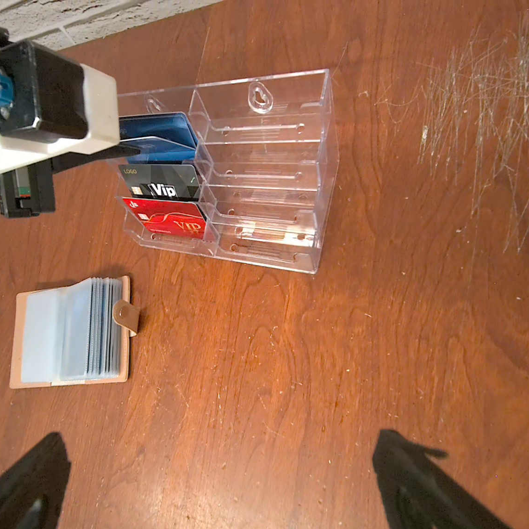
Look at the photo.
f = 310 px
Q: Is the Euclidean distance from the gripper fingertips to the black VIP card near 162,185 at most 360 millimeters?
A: yep
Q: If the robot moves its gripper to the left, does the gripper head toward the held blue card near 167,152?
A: yep
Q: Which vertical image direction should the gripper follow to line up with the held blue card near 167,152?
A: up
